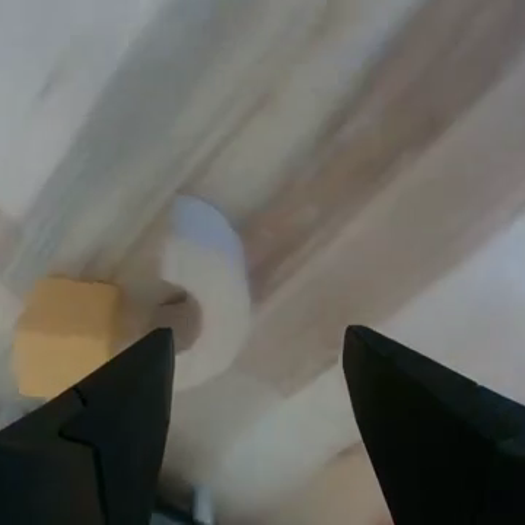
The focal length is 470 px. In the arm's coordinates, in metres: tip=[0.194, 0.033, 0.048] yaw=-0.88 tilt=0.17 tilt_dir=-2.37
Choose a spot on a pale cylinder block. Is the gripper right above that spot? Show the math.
Pale cylinder block: at (209, 286)
Going straight down, the gripper lands at: (242, 240)
Error right in the picture ~ -0.011 m
Error up in the picture ~ -0.009 m
Picture right, in the arm's axes = (cos(yaw), sin(yaw)) = (cos(-0.88), sin(-0.88)) = (0.637, -0.771)
Picture up, in the arm's axes = (-sin(yaw), cos(yaw)) = (0.771, 0.637)
Move = error right * picture right + error up * picture up = -0.011 * (0.637, -0.771) + (-0.009) * (0.771, 0.637) = (-0.014, 0.003) m
Target = tip + move = (0.194, 0.033) + (-0.014, 0.003) = (0.180, 0.036) m
Length of the move = sqrt((-0.014)**2 + 0.003**2) = 0.014 m
Lined up (within 0.02 m)? 0.014 < 0.02, so yes
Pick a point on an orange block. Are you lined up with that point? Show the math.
Orange block: at (66, 336)
Going straight down, the gripper lands at: (242, 240)
Error right in the picture ~ -0.058 m
Error up in the picture ~ -0.023 m
Picture right, in the arm's axes = (cos(yaw), sin(yaw)) = (cos(-0.88), sin(-0.88)) = (0.637, -0.771)
Picture up, in the arm's axes = (-sin(yaw), cos(yaw)) = (0.771, 0.637)
Move = error right * picture right + error up * picture up = -0.058 * (0.637, -0.771) + (-0.023) * (0.771, 0.637) = (-0.055, 0.030) m
Target = tip + move = (0.194, 0.033) + (-0.055, 0.030) = (0.139, 0.063) m
Length of the move = sqrt((-0.055)**2 + 0.030**2) = 0.063 m
Lined up (within 0.02 m)? 0.063 >= 0.02, so no
